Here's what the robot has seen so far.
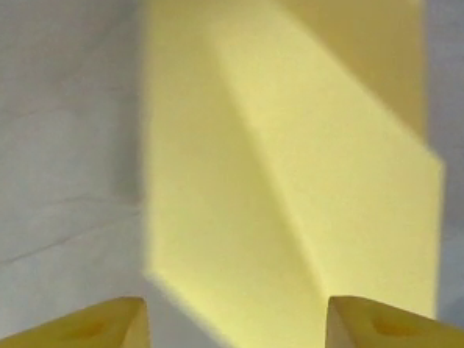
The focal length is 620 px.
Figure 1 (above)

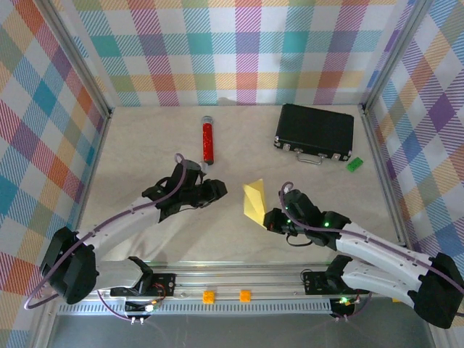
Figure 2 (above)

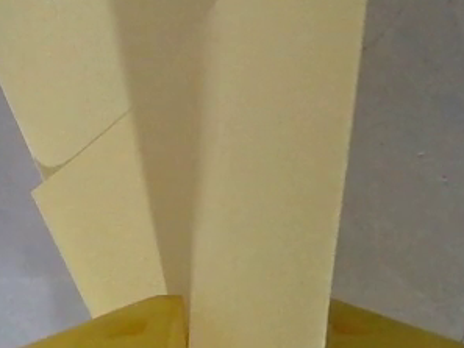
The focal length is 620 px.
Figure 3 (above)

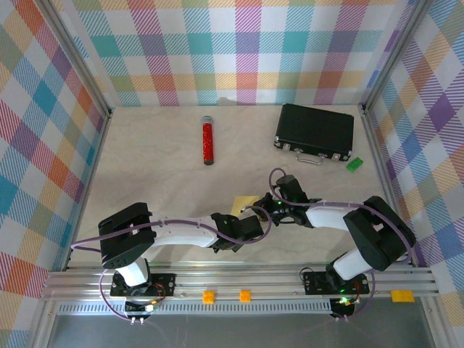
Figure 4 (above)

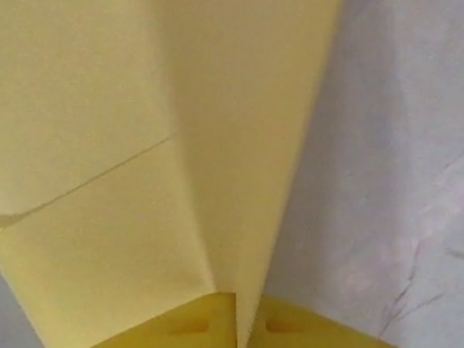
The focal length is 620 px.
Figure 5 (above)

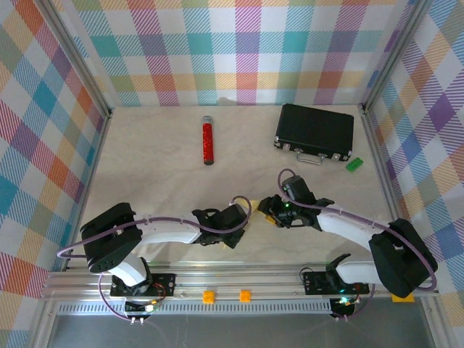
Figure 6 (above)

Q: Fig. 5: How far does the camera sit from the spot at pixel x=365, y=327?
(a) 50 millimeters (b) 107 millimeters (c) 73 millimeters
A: (b)
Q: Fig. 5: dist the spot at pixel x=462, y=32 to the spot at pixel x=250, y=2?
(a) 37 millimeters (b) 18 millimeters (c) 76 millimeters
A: (a)
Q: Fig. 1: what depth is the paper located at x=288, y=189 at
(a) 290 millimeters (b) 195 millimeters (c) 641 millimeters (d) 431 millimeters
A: (b)
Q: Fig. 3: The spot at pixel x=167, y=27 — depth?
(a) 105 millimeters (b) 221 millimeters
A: (a)
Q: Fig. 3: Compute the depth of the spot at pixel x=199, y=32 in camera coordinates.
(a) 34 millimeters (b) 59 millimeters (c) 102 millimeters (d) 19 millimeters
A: (c)
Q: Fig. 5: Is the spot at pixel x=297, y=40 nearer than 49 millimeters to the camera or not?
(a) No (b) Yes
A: (a)
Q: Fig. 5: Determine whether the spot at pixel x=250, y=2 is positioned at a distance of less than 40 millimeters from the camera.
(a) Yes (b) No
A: (b)
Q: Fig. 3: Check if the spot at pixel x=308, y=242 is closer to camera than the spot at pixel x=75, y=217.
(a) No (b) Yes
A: (b)
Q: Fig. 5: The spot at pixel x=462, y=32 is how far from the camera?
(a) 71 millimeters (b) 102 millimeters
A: (b)
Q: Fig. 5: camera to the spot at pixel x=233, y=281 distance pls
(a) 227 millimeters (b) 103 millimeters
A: (b)
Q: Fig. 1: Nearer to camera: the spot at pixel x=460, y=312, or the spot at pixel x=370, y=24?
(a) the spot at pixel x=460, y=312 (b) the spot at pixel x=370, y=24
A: (b)
